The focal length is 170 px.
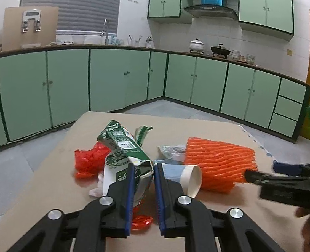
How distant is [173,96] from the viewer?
8.174ft

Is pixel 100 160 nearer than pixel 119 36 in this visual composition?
Yes

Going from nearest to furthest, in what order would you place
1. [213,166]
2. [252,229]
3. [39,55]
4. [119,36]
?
[252,229]
[213,166]
[39,55]
[119,36]

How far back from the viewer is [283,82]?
151.1 centimetres

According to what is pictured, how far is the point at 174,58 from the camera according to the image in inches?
90.29

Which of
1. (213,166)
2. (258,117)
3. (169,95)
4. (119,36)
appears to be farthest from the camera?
(169,95)

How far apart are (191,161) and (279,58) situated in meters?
2.567

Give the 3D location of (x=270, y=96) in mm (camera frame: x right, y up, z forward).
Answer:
(1394, 352, 1670)

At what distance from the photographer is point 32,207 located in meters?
0.180

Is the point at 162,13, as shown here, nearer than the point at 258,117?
No

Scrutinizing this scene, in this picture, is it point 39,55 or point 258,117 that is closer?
point 39,55

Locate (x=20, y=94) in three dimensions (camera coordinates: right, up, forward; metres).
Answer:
(-1.010, 0.238, 0.957)

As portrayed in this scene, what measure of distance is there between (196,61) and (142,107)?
38.09 inches

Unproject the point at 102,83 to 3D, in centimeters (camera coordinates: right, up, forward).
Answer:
(-52.0, 42.9, 159.3)

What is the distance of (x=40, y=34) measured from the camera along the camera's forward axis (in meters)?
1.051

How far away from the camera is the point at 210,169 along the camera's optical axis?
23.8 centimetres

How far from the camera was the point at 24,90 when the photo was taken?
97.5cm

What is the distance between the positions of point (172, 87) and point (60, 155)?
229.8 centimetres

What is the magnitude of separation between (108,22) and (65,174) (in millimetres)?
2239

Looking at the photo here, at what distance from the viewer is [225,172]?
0.776 feet

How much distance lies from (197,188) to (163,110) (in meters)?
1.920

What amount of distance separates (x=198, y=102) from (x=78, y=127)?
2.047 metres

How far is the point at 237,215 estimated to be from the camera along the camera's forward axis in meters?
0.066
